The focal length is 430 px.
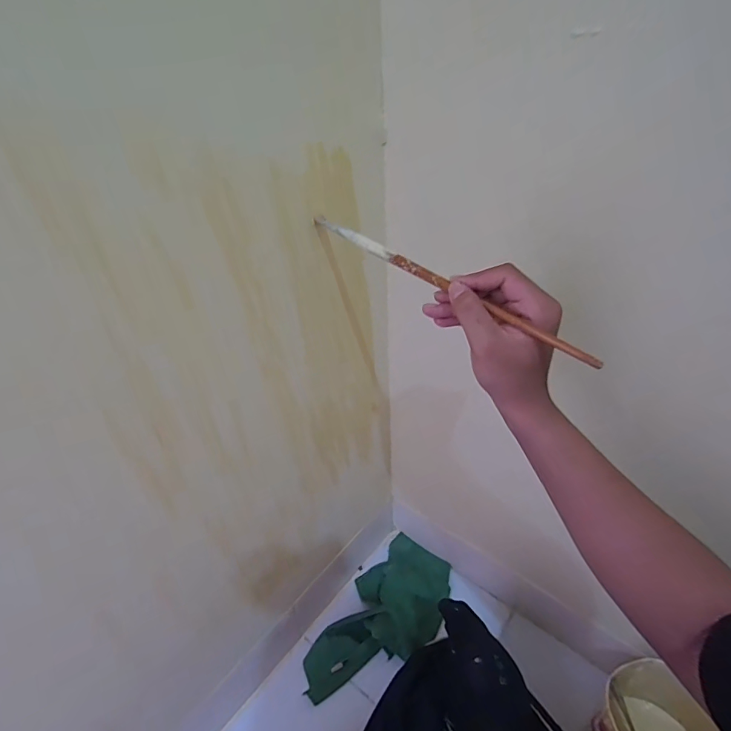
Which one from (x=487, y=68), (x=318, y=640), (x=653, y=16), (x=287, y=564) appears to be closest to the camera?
(x=653, y=16)

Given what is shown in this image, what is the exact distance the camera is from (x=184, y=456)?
41.5 centimetres

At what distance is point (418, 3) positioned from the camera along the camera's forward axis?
40.3 cm

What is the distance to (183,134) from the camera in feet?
1.05

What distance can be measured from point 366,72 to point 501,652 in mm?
680

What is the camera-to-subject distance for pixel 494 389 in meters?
0.34

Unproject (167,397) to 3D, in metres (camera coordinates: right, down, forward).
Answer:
(-0.174, 0.029, 0.382)

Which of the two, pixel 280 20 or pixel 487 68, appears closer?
pixel 487 68

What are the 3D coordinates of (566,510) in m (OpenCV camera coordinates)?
(0.177, 0.128, 0.364)

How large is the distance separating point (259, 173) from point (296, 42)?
0.20 m

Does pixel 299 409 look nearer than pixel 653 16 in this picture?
No

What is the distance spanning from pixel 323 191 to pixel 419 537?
653mm

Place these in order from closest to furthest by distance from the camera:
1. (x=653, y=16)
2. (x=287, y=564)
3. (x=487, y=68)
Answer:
1. (x=653, y=16)
2. (x=487, y=68)
3. (x=287, y=564)

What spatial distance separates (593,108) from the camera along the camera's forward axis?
0.35m

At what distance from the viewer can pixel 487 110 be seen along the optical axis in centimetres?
39.7

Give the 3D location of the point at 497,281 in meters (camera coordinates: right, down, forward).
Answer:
(0.103, -0.064, 0.329)

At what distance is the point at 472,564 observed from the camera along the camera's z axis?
736 millimetres

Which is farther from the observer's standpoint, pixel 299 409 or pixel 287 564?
pixel 287 564

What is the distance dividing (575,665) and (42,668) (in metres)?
0.73

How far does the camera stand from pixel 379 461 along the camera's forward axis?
0.72m

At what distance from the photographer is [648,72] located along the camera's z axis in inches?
12.22

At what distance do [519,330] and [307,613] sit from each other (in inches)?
24.40

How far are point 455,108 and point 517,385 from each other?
278 millimetres
